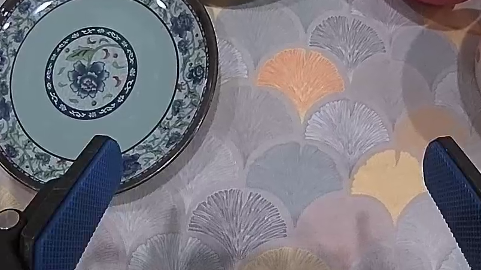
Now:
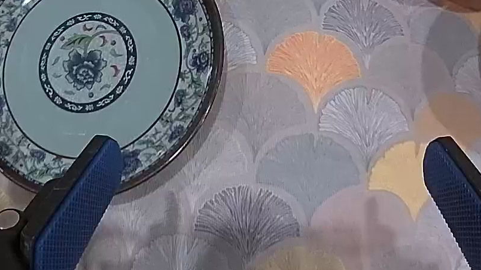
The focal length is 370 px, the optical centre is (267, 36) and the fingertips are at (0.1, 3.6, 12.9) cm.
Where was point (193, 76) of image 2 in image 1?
[190, 87]
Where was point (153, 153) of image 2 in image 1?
[151, 157]
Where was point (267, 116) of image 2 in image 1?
[256, 126]
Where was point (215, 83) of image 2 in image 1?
[209, 95]
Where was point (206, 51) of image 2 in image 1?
[202, 65]
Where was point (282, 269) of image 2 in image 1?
[270, 268]
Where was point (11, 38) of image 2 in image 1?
[18, 48]
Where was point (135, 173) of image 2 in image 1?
[134, 175]
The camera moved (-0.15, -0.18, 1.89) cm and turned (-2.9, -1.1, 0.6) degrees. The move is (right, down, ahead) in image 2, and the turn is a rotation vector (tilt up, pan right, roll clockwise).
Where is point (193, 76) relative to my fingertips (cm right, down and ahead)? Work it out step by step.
In image 1: (190, 87)
Lens distortion: small
With the camera's turn undone = (190, 87) rotated by (2.9, 1.1, -0.6) degrees = (198, 69)
Disparity in y = 69 - 76 = -7 px, too small to triangulate
Depth ~ 20.7 cm
Right of the camera = (x - centre x) * depth / focal length = (193 - 267) * 20.7 / 370 = -4.1 cm
Down from the camera = (y - centre y) * depth / focal length = (76 - 36) * 20.7 / 370 = 2.2 cm
Offset = (right, down, depth) - fingertips = (-4.1, 2.2, 20.7) - (0.1, 3.6, 12.9) = (-4.2, -1.4, 7.8) cm
Is that point where the fingertips would close? no
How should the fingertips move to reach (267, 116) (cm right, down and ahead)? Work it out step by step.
In image 1: (256, 126)
Lens distortion: too large to triangulate
Depth ~ 20.8 cm
Right of the camera = (x - centre x) * depth / focal length = (267 - 267) * 20.8 / 370 = 0.0 cm
Down from the camera = (y - centre y) * depth / focal length = (116 - 36) * 20.8 / 370 = 4.5 cm
Offset = (right, down, depth) - fingertips = (0.0, 4.5, 20.8) - (0.1, 3.6, 12.9) = (-0.1, 0.9, 7.9) cm
Is that point where the fingertips would close? no
